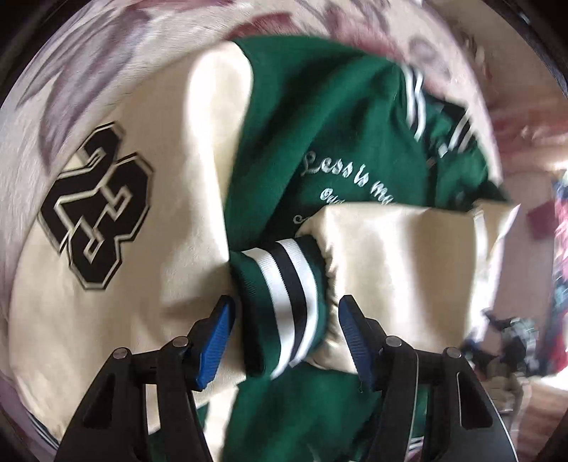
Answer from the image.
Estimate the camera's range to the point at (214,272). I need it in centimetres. 10
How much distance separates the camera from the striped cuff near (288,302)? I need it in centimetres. 11
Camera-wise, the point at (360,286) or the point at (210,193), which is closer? point at (210,193)
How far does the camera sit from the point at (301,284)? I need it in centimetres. 11
